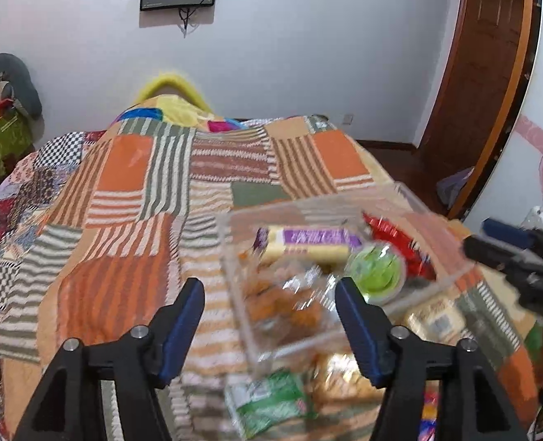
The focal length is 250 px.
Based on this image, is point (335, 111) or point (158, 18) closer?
point (158, 18)

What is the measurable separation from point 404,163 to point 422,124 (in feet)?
1.607

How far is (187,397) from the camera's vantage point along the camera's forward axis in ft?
0.608

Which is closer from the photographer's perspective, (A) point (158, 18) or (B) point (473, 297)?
(B) point (473, 297)

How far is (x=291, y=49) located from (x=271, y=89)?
0.972ft

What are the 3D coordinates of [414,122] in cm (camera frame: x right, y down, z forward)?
(134.0, -90.9, 196.5)

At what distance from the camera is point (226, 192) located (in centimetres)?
49.6

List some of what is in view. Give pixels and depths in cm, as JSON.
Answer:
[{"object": "green pack", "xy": [271, 400], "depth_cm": 16.9}, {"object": "bedspread", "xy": [127, 240], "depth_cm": 36.5}]

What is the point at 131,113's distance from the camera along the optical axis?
2.025ft

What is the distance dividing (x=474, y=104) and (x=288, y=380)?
7.191 ft

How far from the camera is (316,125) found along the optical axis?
2.267ft

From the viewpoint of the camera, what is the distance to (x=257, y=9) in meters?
1.046

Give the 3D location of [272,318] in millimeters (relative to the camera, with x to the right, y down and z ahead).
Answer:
(1, 76, 185)

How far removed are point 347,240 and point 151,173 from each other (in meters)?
0.439

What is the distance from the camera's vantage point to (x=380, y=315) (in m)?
0.084

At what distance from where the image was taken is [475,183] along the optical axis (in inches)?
39.24

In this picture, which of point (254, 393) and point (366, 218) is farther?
point (366, 218)

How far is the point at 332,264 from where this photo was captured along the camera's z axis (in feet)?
0.851
